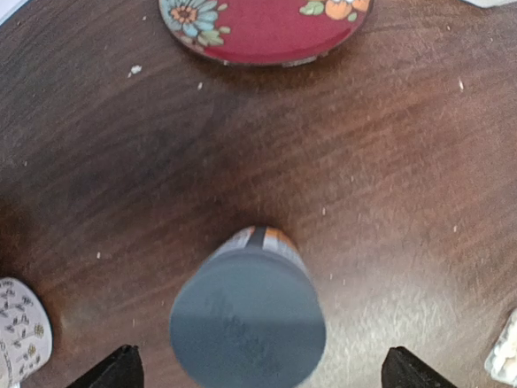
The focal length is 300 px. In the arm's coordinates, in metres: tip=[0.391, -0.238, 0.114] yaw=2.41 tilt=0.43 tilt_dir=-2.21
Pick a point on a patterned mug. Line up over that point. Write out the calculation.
Patterned mug: at (17, 353)
Spot straight below the gripper: (263, 368)
Gap right in the picture ≈ -0.186 m
Gap up in the picture ≈ -0.052 m, ignoring height (the point only appears above the landing spot because of the viewpoint)
Picture right, in the arm's axes = (cos(yaw), sin(yaw)) = (cos(2.41), sin(2.41)) = (-0.744, 0.668)
Picture up, in the arm's axes = (-sin(yaw), cos(yaw)) = (-0.668, -0.744)
Move = gap right · picture right + gap up · picture up = -0.186 · (-0.744, 0.668) + (-0.052) · (-0.668, -0.744) = (0.173, -0.086) m
Target = tip + move = (0.391, -0.238) + (0.173, -0.086) = (0.564, -0.324) m
Distance to move = √(0.173² + (-0.086)²) = 0.193 m
Lined up already (within 0.02 m)? 0.193 ≥ 0.02, so no
